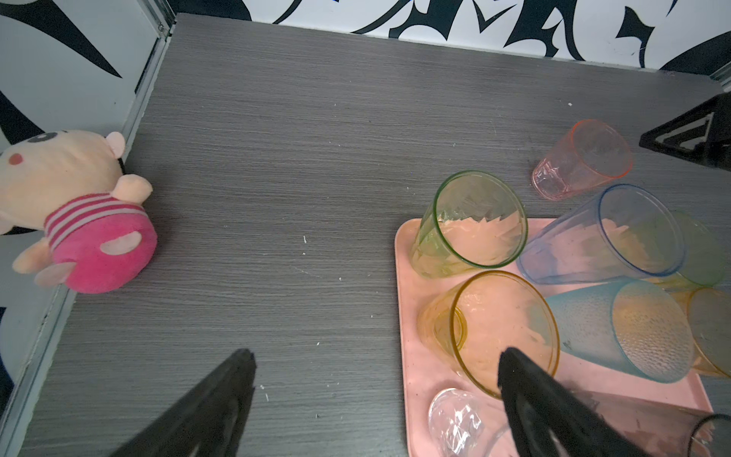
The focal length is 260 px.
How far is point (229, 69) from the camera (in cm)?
42.4
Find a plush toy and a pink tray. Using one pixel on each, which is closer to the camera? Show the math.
Plush toy: at (80, 206), depth: about 24.9 cm
Pink tray: at (430, 376), depth: about 29.4 cm
Comparison: 24.9 < 29.4
Answer: plush toy
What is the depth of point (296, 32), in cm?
47.1
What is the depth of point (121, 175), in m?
0.295
